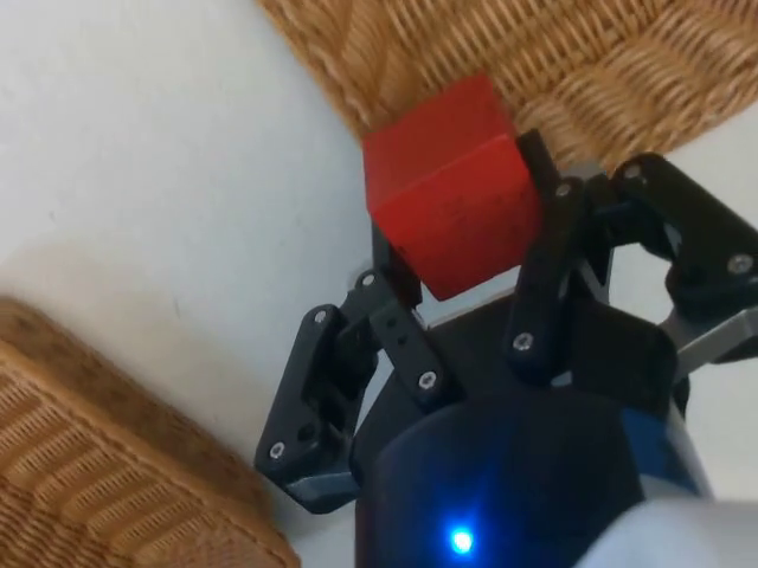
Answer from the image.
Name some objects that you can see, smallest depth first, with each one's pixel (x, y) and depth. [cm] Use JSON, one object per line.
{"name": "brown wicker basket", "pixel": [610, 82], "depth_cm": 31.6}
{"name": "brown wicker basket", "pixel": [96, 472], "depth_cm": 51.8}

